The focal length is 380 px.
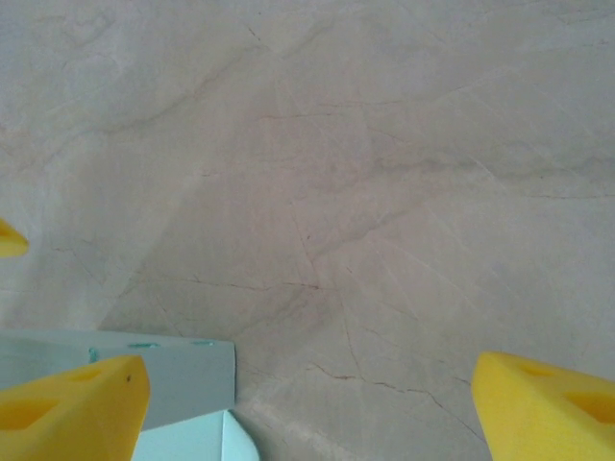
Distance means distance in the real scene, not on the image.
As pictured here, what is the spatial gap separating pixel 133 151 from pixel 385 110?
0.750 ft

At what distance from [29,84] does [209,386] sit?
0.441 m

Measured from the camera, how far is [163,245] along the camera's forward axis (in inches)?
11.79

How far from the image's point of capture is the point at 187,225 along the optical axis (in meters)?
0.290

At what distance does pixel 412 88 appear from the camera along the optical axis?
0.722 ft

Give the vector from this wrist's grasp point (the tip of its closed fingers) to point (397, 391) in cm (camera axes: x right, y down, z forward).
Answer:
(4.9, 5.0, 10.7)

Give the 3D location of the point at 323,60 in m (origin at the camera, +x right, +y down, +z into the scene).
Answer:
(0.014, -0.115, 0.253)

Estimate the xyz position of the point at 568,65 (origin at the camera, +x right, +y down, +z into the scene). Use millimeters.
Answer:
(131, -82, 184)

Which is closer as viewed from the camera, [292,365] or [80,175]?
[292,365]

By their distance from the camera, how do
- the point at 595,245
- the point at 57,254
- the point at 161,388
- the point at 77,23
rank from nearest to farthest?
the point at 595,245 < the point at 161,388 < the point at 57,254 < the point at 77,23

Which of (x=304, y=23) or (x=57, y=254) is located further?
(x=57, y=254)

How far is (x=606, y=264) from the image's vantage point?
166 millimetres

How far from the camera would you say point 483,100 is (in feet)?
0.657

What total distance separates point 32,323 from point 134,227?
166 millimetres

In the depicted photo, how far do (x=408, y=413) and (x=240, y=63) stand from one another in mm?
263

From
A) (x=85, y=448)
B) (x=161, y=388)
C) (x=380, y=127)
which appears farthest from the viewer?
(x=380, y=127)

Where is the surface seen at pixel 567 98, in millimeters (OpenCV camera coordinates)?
(129, -65, 182)

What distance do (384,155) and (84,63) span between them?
35.5 centimetres

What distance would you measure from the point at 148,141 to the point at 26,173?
0.199 m

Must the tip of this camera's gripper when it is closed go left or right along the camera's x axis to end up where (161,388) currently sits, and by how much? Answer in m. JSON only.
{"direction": "left", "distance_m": 0.076}

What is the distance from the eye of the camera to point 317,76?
0.831 feet

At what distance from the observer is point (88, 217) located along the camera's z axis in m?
0.352

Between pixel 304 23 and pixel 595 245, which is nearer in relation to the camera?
pixel 595 245

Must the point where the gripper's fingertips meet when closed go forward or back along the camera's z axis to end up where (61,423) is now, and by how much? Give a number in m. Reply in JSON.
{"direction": "back", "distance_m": 0.029}

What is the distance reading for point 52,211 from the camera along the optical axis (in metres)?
0.384

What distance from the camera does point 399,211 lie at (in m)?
0.214

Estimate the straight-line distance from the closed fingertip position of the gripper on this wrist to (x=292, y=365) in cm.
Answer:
14.7
